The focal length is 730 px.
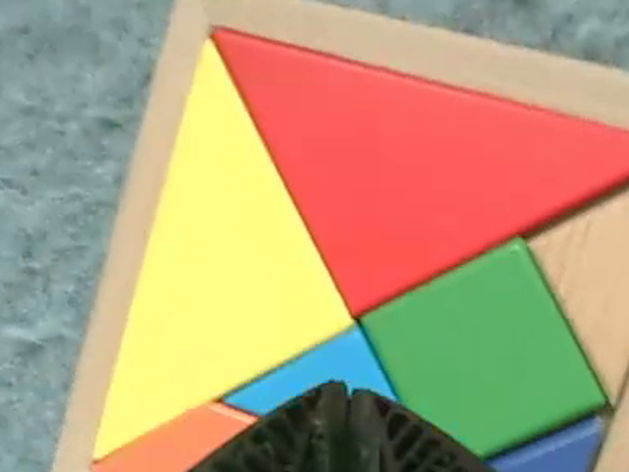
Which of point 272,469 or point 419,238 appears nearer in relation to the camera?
point 272,469

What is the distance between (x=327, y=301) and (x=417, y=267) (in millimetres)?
20

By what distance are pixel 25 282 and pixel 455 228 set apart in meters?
0.11

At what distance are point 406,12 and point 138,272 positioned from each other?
3.08 inches

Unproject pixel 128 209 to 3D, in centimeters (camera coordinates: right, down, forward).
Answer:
(-3.9, -0.6, 16.2)

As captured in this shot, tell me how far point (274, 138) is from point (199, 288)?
0.04 meters

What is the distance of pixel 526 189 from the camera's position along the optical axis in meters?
0.13

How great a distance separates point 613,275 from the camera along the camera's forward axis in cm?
12.7

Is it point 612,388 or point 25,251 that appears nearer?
point 612,388

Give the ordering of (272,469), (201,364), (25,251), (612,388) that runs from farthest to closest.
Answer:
(25,251) > (201,364) > (612,388) > (272,469)

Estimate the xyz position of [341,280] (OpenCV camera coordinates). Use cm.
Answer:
(0.5, 0.9, 14.4)

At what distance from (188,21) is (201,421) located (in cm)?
8.3

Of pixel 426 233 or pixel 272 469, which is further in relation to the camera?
pixel 426 233

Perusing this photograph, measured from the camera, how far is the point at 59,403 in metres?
0.18

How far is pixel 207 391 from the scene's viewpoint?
15.5 centimetres

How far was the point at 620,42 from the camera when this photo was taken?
0.13m

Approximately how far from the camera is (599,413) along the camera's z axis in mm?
129

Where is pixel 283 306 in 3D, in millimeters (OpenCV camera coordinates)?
(-6, 14, 149)

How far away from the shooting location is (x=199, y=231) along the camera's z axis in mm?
156

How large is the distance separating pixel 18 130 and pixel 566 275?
132 mm

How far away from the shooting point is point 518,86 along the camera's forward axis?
134mm

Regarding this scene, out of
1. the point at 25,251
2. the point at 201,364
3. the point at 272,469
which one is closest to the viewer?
the point at 272,469

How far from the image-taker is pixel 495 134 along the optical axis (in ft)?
0.44
